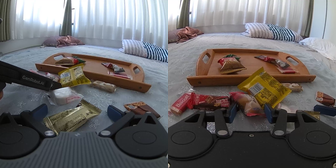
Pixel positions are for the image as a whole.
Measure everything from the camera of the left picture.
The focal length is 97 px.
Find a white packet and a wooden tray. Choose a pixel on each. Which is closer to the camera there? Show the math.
White packet: at (65, 96), depth ~ 16.1 cm
Wooden tray: at (142, 86), depth ~ 20.8 cm
Comparison: 16.1 < 20.8
Closer to the camera: white packet
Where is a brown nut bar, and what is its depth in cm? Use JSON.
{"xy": [142, 108], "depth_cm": 13.7}
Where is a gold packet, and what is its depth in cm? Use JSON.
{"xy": [71, 118], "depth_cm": 12.2}
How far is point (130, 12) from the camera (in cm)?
111.7
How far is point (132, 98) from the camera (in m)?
0.19
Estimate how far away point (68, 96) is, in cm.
16.4
